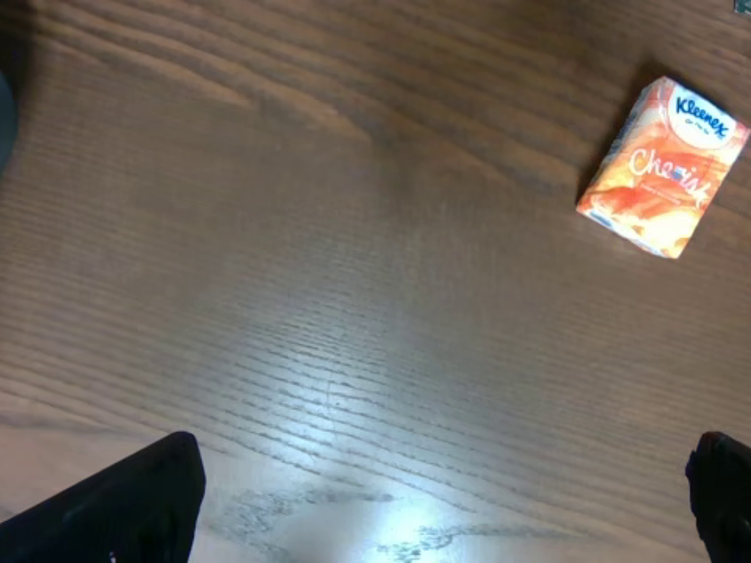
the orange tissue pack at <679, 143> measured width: 2.1 in
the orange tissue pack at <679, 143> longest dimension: 2.9 in
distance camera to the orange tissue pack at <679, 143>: 9.5 in
